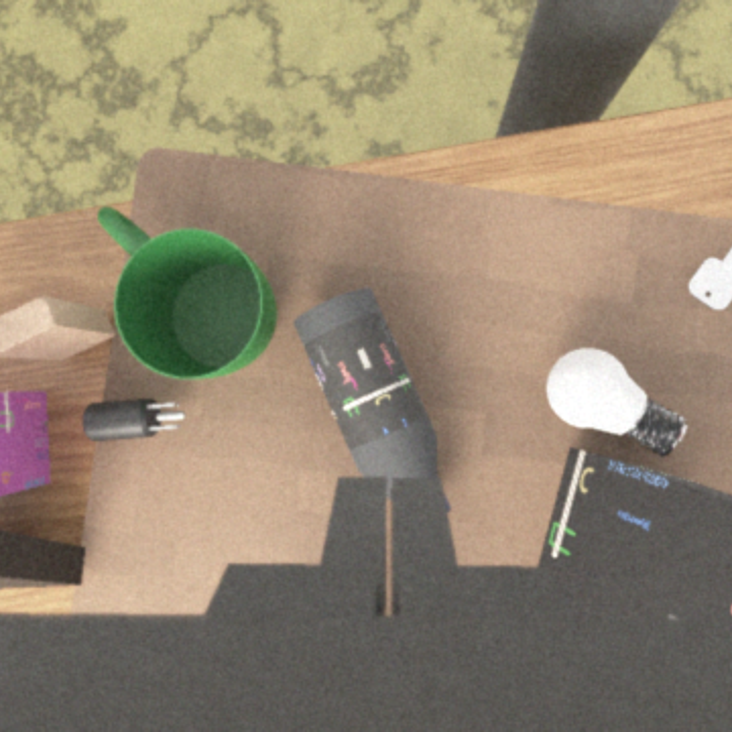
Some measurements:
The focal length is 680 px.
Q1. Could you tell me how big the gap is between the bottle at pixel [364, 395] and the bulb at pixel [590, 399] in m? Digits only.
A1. 0.066

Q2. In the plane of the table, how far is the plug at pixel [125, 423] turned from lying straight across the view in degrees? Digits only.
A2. 5

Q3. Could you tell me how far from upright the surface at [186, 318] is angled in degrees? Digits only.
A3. 90

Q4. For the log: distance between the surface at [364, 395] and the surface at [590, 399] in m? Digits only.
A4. 0.118

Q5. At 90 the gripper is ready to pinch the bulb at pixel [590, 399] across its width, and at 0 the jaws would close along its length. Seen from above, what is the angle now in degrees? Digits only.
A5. 31

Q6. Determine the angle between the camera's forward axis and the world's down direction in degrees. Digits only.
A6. 5

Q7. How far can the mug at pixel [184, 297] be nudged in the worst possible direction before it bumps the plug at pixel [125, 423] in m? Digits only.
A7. 0.020

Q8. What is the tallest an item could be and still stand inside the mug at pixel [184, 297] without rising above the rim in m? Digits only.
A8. 0.064

